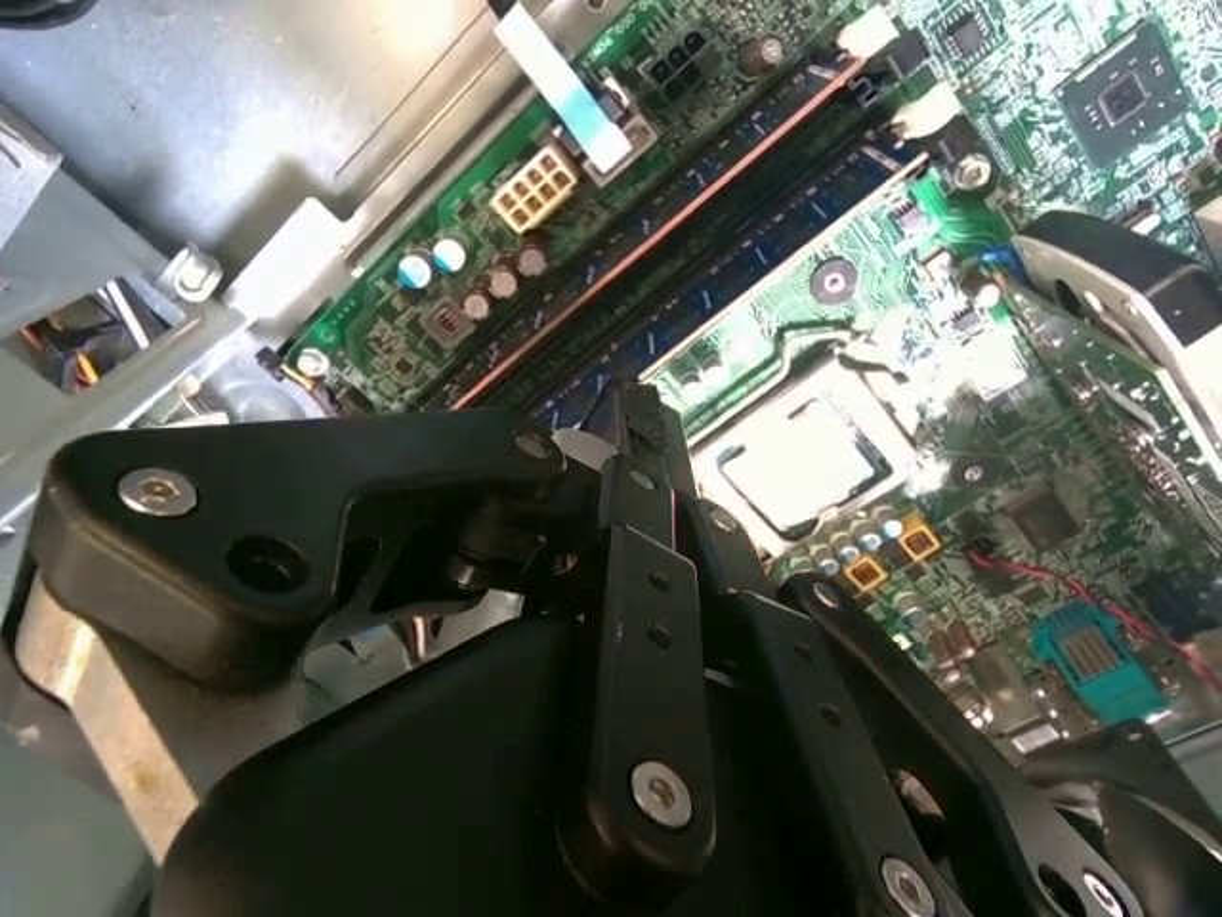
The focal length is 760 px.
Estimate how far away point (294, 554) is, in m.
0.071
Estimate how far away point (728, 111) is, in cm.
17.0
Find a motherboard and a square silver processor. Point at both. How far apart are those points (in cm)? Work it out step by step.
Motherboard: pixel (846, 201), depth: about 15.2 cm
Square silver processor: pixel (821, 447), depth: about 21.1 cm
Offset across the image: about 5.0 cm
Depth offset = 21.1 - 15.2 = 5.9 cm
Total distance = sqrt(offset across the image^2 + depth offset^2) = sqrt(5.0^2 + 5.9^2) = 7.7 cm
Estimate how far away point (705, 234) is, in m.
0.178
